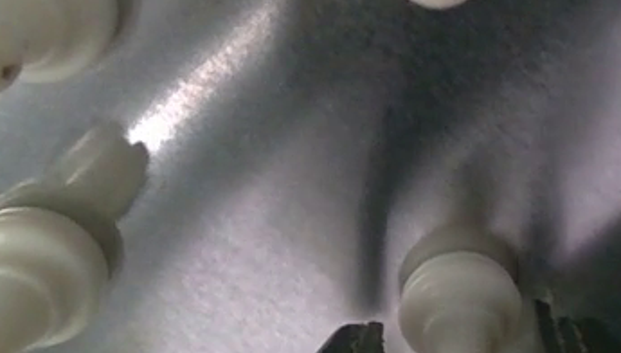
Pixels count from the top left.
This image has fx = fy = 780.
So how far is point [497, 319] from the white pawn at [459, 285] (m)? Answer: 0.006
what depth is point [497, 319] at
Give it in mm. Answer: 94
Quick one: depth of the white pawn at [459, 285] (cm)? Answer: 9.5
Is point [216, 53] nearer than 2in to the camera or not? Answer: no
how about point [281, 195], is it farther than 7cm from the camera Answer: yes
